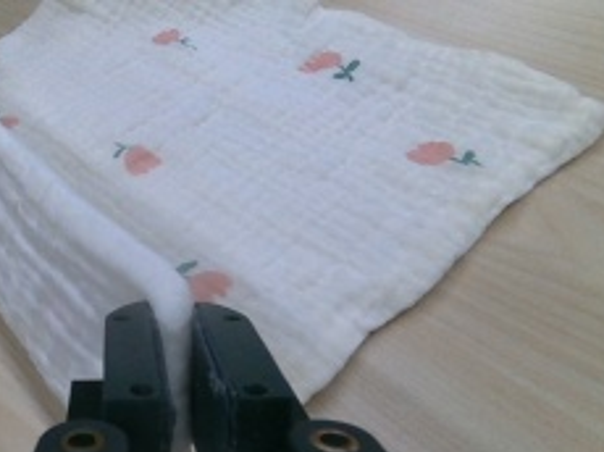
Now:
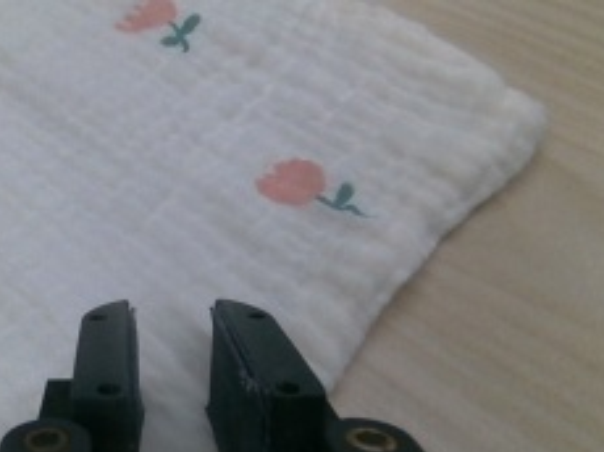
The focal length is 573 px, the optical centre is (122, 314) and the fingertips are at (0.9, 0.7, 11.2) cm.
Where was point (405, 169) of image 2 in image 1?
[510, 145]
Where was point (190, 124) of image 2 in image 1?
[357, 124]
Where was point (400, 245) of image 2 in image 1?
[507, 183]
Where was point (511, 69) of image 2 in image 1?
[585, 83]
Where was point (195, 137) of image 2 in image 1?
[361, 131]
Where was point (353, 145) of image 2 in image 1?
[472, 133]
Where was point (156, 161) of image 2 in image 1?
[335, 145]
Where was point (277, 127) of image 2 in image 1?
[418, 124]
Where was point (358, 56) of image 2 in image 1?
[475, 81]
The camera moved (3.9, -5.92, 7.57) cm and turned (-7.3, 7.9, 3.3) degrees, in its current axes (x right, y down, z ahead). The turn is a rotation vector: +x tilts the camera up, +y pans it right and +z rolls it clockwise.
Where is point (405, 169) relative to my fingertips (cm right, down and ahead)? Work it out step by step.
Match in image 1: (510, 145)
Lens distortion: small
Without the rotation = (510, 145) rotated by (7.3, -7.9, -3.3) degrees = (407, 59)
Shift in y = 59 − 169 = -110 px
Pixels from centre = 59 − 314 = -255 px
Depth = (focal length × move down − pixels from centre × move ahead) ÷ shift = (573 × (-5.92) − (-255) × 7.57) ÷ (-110) = (-3392.16 − (-1930.35)) ÷ (-110) = -1461.81 ÷ (-110) = 13.3 cm
Right of the camera = (x − centre x) × depth ÷ focal length = (405 − 122) × 13.3 ÷ 573 = 6.6 cm
Down from the camera = (y − centre y) × depth ÷ focal length = (169 − 314) × 13.3 ÷ 573 = -3.4 cm
Offset = (right, down, depth) − fingertips = (6.6, -3.4, 13.3) − (0.9, 0.7, 11.2) = (5.7, -4.1, 2.1) cm
Would closing now pinch that exact spot? no
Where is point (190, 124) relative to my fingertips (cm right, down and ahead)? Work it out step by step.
Match in image 1: (357, 124)
Lens distortion: small
Without the rotation = (357, 124) rotated by (7.3, -7.9, -3.3) degrees = (265, 38)
Shift in y = 38 − 124 = -86 px
Pixels from centre = 38 − 314 = -276 px
Depth = (focal length × move down − pixels from centre × move ahead) ÷ shift = (573 × (-5.92) − (-276) × 7.57) ÷ (-86) = (-3392.16 − (-2089.32)) ÷ (-86) = -1302.84 ÷ (-86) = 15.1 cm
Right of the camera = (x − centre x) × depth ÷ focal length = (190 − 122) × 15.1 ÷ 573 = 1.8 cm
Down from the camera = (y − centre y) × depth ÷ focal length = (124 − 314) × 15.1 ÷ 573 = -5.0 cm
Offset = (right, down, depth) − fingertips = (1.8, -5.0, 15.1) − (0.9, 0.7, 11.2) = (0.9, -5.7, 3.9) cm
Would closing now pinch that exact spot? no
